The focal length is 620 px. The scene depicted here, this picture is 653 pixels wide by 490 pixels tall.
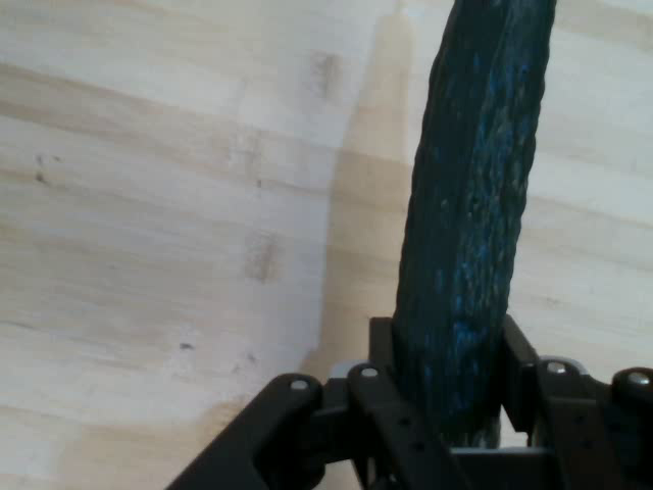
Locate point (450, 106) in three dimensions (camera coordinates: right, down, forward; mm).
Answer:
(31, -35, 155)

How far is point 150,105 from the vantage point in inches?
11.34

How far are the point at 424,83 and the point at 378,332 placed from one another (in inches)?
7.12

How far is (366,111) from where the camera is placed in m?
0.30

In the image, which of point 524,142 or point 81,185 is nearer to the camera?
point 524,142

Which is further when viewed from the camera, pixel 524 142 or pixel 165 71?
pixel 165 71

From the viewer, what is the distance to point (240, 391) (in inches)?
10.32

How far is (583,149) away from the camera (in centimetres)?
31.3

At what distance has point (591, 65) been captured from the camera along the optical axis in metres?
0.33

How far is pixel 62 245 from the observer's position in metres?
0.27

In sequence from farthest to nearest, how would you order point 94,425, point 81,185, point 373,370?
1. point 81,185
2. point 94,425
3. point 373,370

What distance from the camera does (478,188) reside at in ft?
0.50

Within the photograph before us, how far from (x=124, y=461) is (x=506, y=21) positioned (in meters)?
0.21

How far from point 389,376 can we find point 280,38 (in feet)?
0.71

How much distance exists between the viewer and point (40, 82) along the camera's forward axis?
0.930 feet

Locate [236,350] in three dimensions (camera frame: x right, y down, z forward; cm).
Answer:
(-3.9, 4.6, 26.6)

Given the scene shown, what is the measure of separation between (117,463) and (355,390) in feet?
0.53
